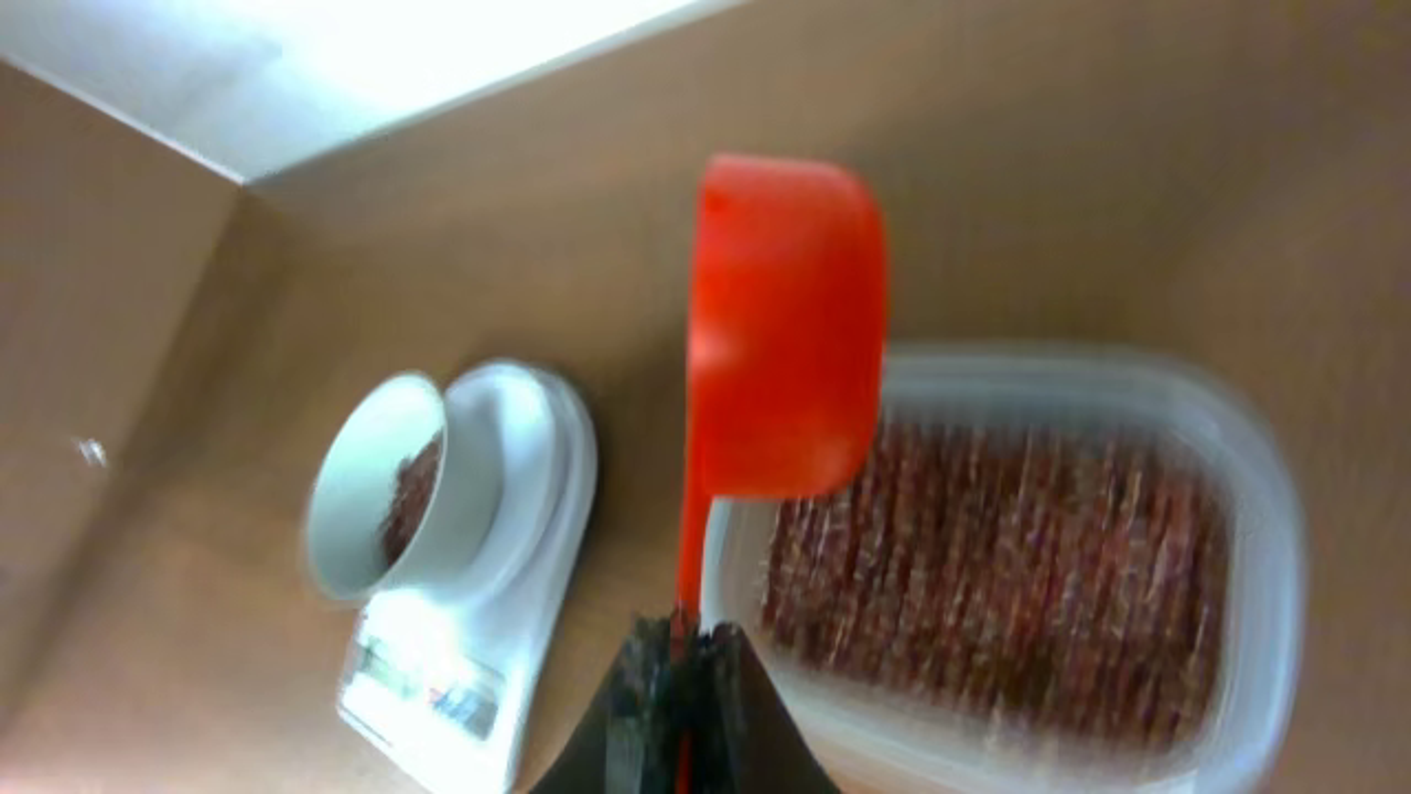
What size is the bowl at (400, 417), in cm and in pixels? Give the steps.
True size: about 10.9 cm
Opposite edges: (348, 599), (451, 412)
Apparent size = sqrt((451 - 348)^2 + (599 - 412)^2) = 213 px
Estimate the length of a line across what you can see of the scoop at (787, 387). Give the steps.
True size: about 2.7 cm
Opposite edges: (688, 383), (877, 392)
Apparent size = sqrt((877 - 688)^2 + (392 - 383)^2) = 189 px
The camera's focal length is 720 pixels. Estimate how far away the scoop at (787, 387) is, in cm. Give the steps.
Distance from the camera = focal length * true size / apparent size = 720 * 2.7 / 189 = 10.3 cm
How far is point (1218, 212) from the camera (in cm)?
26.4
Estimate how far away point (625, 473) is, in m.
0.39
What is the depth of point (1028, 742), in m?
0.19
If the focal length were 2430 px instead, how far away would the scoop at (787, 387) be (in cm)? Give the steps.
Distance from the camera = focal length * true size / apparent size = 2430 * 2.7 / 189 = 34.7 cm
